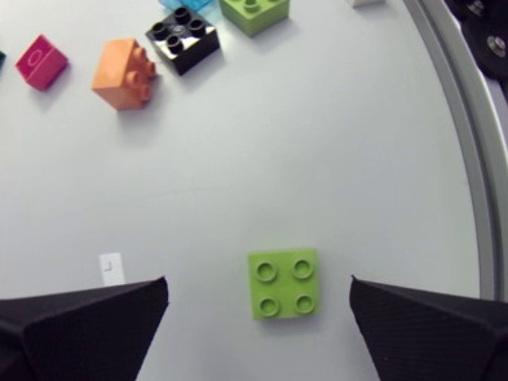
Which would survive longer if the image were gradually cropped from the left: the lime brick at (283, 284) or the small white tag at (110, 269)?
=> the lime brick
After a quarter turn counterclockwise, is the small white tag at (110, 269) below or above the lime brick at (283, 284)?
=> below
